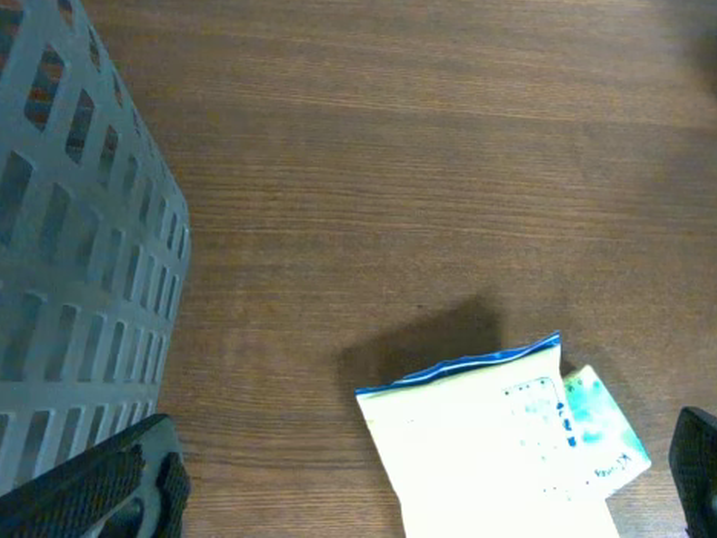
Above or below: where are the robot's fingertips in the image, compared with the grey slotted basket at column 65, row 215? Below.
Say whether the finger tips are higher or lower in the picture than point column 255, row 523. Higher.
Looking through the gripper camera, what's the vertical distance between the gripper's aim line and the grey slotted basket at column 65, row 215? 6mm up.
